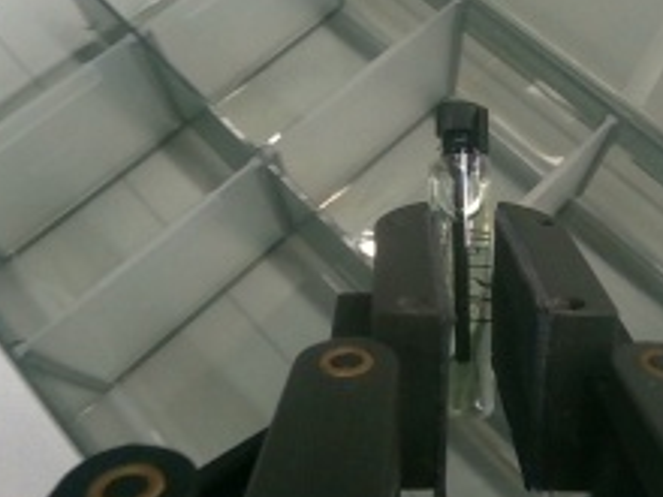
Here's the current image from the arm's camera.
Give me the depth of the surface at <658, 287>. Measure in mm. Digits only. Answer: 165
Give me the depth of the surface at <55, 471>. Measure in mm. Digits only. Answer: 169
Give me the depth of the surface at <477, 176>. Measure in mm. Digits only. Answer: 92
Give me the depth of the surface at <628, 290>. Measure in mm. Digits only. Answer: 166
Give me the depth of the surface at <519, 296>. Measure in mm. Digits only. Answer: 78
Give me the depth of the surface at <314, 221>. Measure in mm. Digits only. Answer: 151
